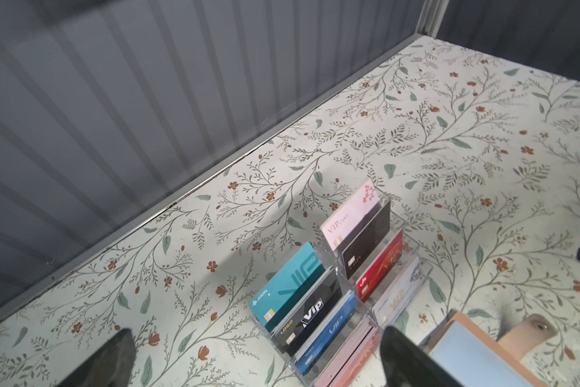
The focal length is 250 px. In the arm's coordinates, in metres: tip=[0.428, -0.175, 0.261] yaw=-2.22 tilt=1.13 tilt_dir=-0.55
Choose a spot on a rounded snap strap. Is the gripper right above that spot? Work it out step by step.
Rounded snap strap: pixel (530, 334)
Going straight down, the gripper lands at: (294, 384)
Offset right in the picture ≈ 0.255 m
Offset up in the picture ≈ 0.035 m
Picture right, in the arm's axes = (cos(yaw), sin(yaw)) = (cos(-2.22), sin(-2.22)) = (-0.605, -0.797)
Picture up, in the arm's axes = (-sin(yaw), cos(yaw)) = (0.797, -0.605)
Move = offset right × picture right + offset up × picture up = 0.255 × (-0.605, -0.797) + 0.035 × (0.797, -0.605) = (-0.126, -0.224) m
Target = tip + move = (0.428, -0.175) + (-0.126, -0.224) = (0.302, -0.399) m
Length of the move = √((-0.126)² + (-0.224)²) = 0.257 m
Lined up (within 0.02 m)? 0.257 ≥ 0.02, so no
